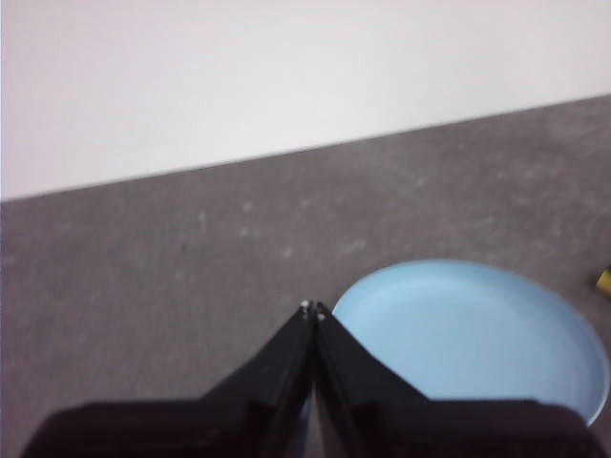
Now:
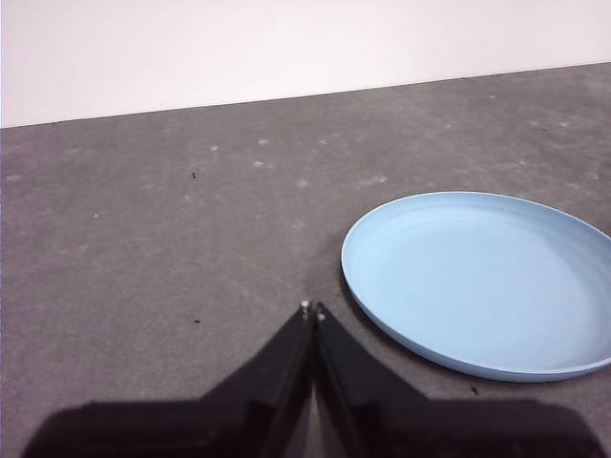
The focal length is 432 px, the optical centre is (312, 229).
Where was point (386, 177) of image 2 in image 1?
[365, 242]
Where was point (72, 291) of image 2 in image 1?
[74, 387]
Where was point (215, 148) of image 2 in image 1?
[202, 216]
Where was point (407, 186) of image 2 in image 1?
[385, 251]
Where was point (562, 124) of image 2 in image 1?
[527, 174]
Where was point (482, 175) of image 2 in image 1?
[454, 234]
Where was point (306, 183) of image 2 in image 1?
[291, 252]
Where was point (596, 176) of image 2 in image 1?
[558, 232]
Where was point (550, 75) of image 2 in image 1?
[514, 120]
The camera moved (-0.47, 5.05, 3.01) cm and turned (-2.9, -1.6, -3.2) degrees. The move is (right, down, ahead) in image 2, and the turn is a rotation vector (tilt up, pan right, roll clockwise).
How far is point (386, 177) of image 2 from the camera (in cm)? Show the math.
Same point in image 1: (365, 242)
Lens distortion: small
With the camera's turn undone = (365, 242) rotated by (2.9, 1.6, 3.2) degrees = (377, 223)
Shift in y = 223 - 177 = 46 px
Pixels from centre = 223 - 229 = -6 px
Depth = (focal length × move down - pixels from centre × move ahead) / shift = (432 × 5.05 - (-6) × 3.01) / 46 = (2181.6 - (-18.06)) / 46 = 2199.66 / 46 = 47.8 cm
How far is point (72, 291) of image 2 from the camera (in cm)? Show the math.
Same point in image 1: (74, 387)
Lens distortion: small
With the camera's turn undone = (74, 387) rotated by (2.9, 1.6, 3.2) degrees = (86, 348)
Shift in y = 348 - 291 = 57 px
Pixels from centre = 348 - 229 = 119 px
Depth = (focal length × move down - pixels from centre × move ahead) / shift = (432 × 5.05 - 119 × 3.01) / 57 = (2181.6 - 358.19) / 57 = 1823.41 / 57 = 32.0 cm
